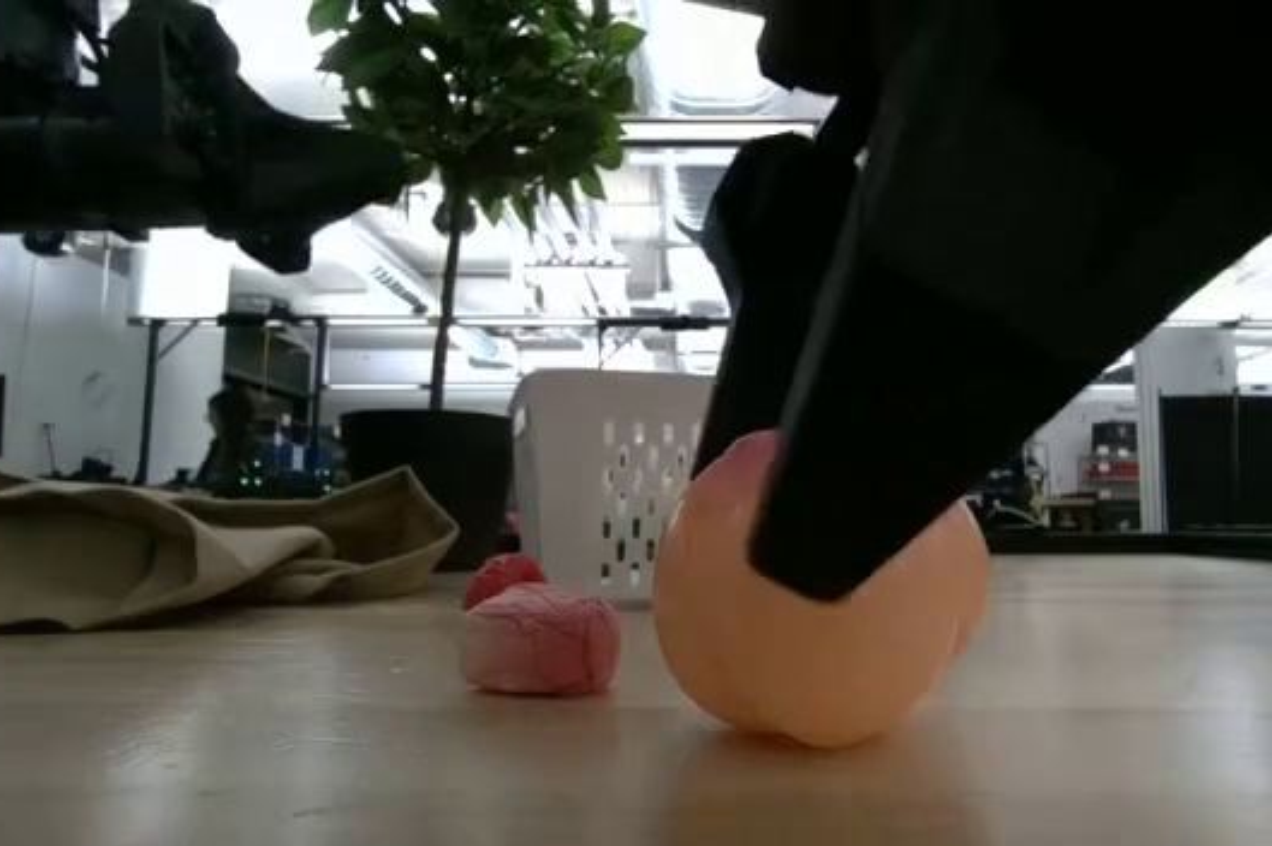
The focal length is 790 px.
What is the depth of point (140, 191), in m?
0.374
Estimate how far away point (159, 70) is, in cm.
31.0
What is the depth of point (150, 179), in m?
0.372
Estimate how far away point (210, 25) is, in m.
0.406
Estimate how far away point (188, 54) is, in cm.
39.2
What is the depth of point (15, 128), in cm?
35.8
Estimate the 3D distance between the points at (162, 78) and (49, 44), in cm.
14.0
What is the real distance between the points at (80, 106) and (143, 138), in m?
0.095
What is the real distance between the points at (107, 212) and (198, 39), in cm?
10.1
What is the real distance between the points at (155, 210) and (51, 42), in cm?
9.9
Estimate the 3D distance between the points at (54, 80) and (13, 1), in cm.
3.5
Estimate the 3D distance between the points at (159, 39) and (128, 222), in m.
0.119
